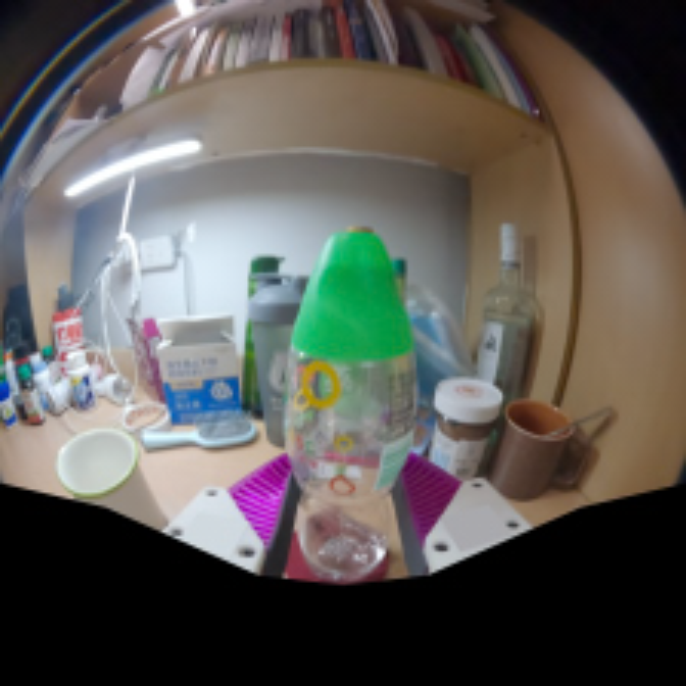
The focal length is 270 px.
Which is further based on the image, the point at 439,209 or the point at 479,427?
the point at 439,209

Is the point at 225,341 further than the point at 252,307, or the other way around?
the point at 225,341

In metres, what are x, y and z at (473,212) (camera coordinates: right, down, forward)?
(0.261, -0.260, 0.448)

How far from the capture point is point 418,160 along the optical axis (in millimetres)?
414

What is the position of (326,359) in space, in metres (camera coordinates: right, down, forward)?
(-0.006, 0.006, 0.087)

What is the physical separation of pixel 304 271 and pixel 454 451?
1.533 ft

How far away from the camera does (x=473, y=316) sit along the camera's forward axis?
1.586ft

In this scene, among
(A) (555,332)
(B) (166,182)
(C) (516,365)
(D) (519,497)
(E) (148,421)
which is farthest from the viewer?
(B) (166,182)

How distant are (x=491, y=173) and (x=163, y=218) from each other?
0.718m

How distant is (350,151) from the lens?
0.404 m

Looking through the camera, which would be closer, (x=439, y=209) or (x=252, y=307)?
(x=252, y=307)

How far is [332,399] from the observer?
0.286 feet

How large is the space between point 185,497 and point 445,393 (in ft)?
1.007

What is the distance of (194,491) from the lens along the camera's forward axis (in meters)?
0.225

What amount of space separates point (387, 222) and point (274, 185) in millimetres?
273

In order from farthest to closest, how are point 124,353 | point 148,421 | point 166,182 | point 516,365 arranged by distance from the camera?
point 166,182, point 124,353, point 148,421, point 516,365

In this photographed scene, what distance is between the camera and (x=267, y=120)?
0.265 meters

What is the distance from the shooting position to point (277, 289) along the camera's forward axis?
285mm

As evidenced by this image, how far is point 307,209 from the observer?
54.0 centimetres

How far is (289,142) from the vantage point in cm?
35.1

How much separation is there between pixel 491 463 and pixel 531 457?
0.070 meters

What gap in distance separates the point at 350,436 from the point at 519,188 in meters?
0.432

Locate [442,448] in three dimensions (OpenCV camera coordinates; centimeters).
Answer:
(10.9, 11.7, 26.4)
